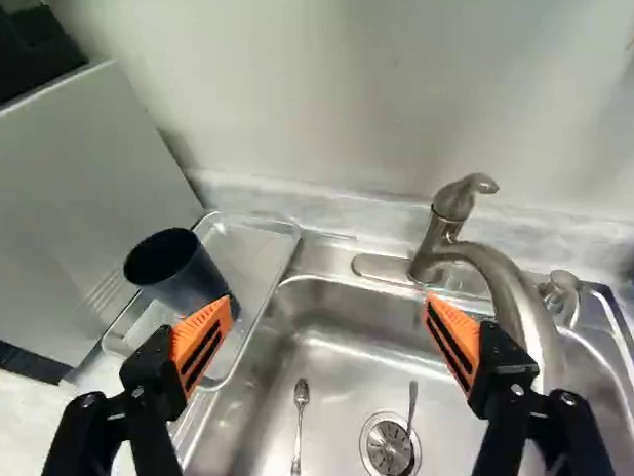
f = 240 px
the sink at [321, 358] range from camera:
0.553 meters
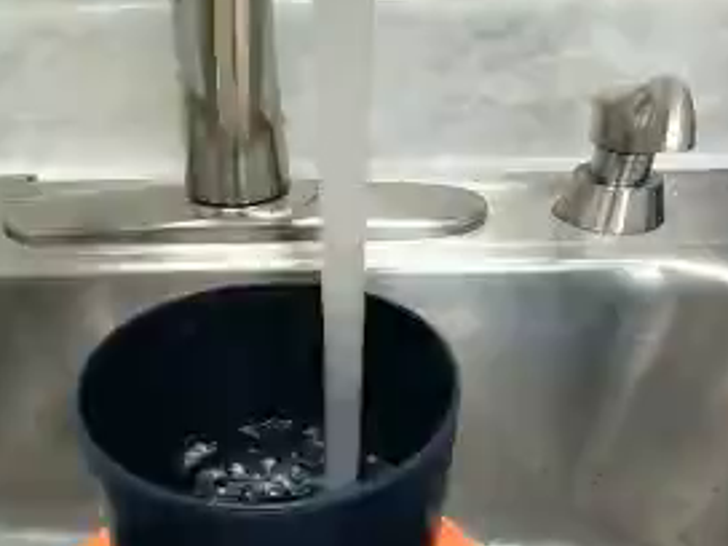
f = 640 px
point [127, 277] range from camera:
0.321 meters
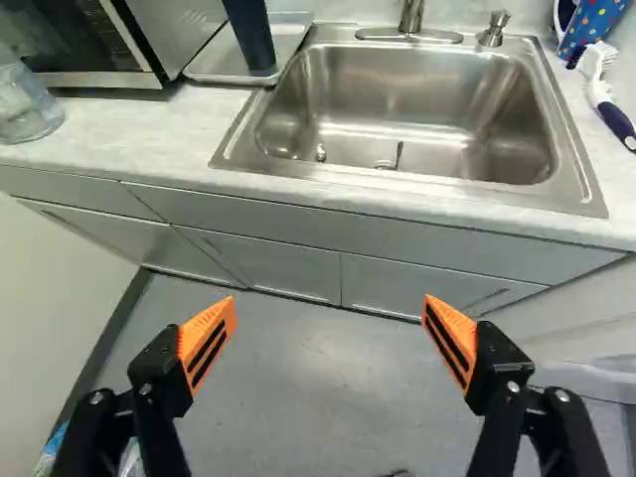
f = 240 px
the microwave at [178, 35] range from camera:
0.498 meters
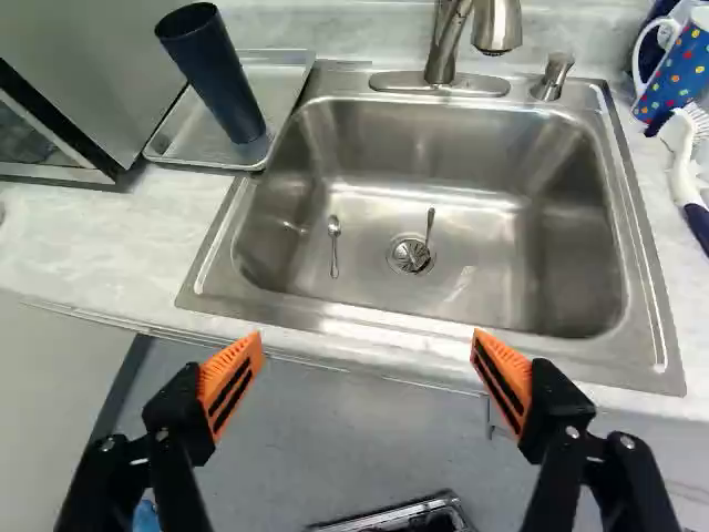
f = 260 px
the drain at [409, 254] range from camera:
0.617 meters
